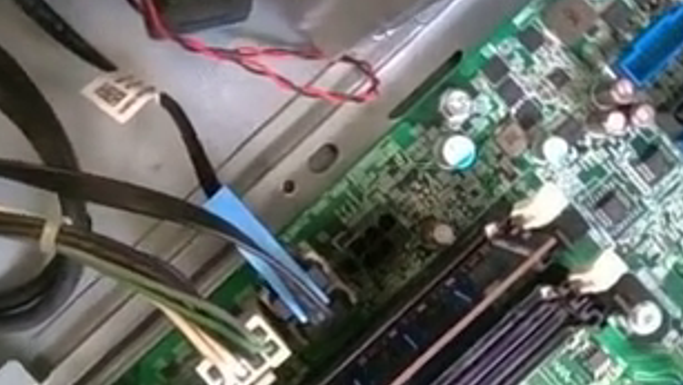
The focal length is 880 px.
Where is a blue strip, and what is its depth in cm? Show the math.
Location: (288, 281)
Endpoints: (212, 196), (322, 319)
Span in pixels = √((322 − 212)² + (319 − 196)²) = 165 px
Physical span ≈ 3.7 cm
Distance from the camera = focal length × physical span / span in pixels = 880 × 3.7 / 165 = 19.7 cm
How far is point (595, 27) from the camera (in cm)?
21.8
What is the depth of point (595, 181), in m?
0.220
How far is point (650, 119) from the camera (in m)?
0.209
